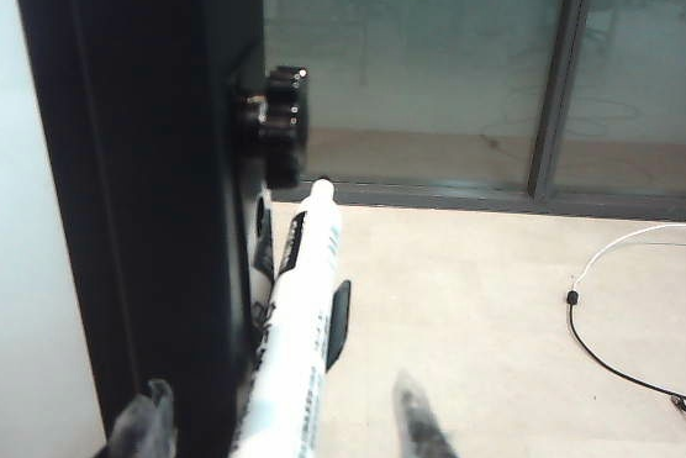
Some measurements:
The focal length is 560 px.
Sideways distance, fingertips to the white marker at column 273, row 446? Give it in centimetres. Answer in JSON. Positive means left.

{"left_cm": 0.1}

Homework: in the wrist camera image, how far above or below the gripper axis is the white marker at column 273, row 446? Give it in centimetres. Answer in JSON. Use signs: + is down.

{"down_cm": 0.1}

